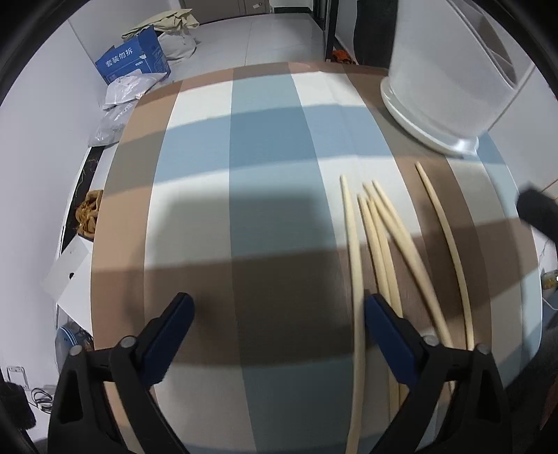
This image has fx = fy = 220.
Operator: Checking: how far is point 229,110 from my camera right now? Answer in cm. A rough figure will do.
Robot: roughly 16 centimeters
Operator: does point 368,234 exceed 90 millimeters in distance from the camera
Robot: yes
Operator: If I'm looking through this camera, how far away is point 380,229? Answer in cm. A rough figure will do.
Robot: roughly 12 centimeters
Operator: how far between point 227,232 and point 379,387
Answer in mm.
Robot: roughly 133 millimeters
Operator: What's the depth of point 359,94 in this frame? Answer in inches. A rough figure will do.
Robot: roughly 7 inches
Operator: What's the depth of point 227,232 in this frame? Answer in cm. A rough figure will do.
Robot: roughly 13 centimeters
